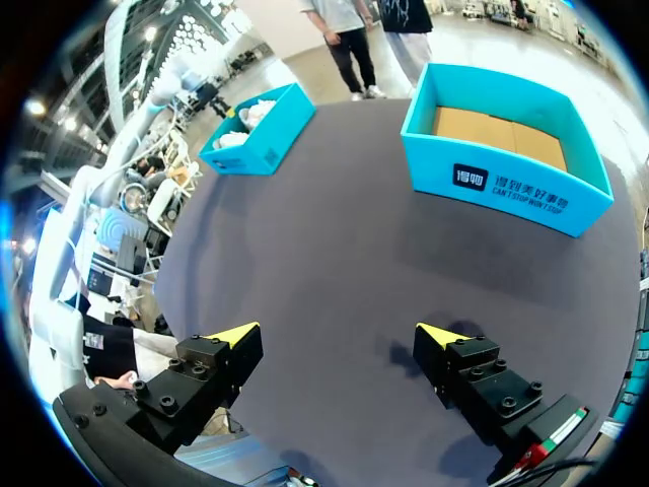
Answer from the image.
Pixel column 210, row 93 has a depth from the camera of 50.9cm.
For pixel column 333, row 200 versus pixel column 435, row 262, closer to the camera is pixel column 435, row 262.
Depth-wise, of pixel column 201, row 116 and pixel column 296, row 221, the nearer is pixel column 296, row 221.
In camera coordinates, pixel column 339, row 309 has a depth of 36.4cm.
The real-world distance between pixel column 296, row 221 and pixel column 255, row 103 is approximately 59.4cm.
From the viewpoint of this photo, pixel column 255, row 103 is 65.6cm away.
